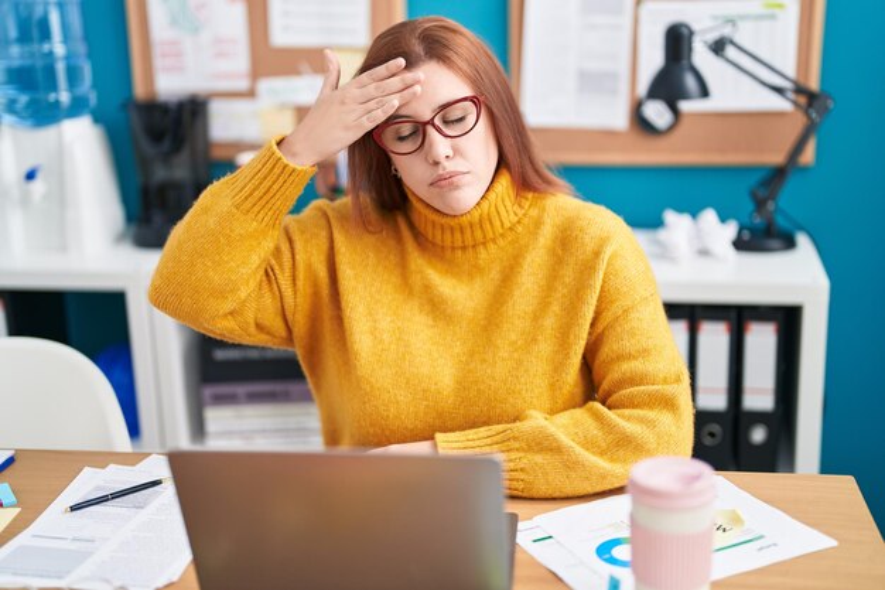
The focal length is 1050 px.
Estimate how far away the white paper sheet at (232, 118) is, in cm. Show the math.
Edge pixels: (208, 122), (260, 122)
Real size ≈ 13.7 cm
Size in pixels = 260 - 208 = 52 px
Distance = focal length * real size / size in pixels = 1050 * 13.7 / 52 = 276.6 cm
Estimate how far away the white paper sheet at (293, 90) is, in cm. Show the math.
Edge pixels: (255, 90), (320, 90)
Real size ≈ 16.9 cm
Size in pixels = 320 - 255 = 65 px
Distance = focal length * real size / size in pixels = 1050 * 16.9 / 65 = 273.0 cm
